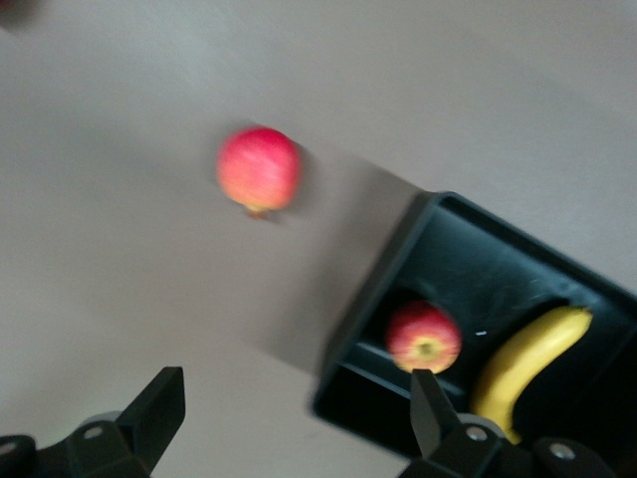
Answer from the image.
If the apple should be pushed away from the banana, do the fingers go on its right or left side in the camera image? Right.
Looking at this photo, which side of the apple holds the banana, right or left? Right.
